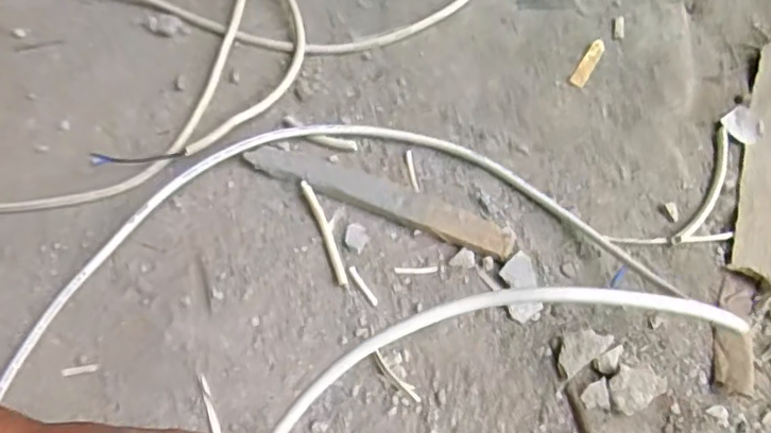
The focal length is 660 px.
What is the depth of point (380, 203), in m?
0.596
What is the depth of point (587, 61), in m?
0.672
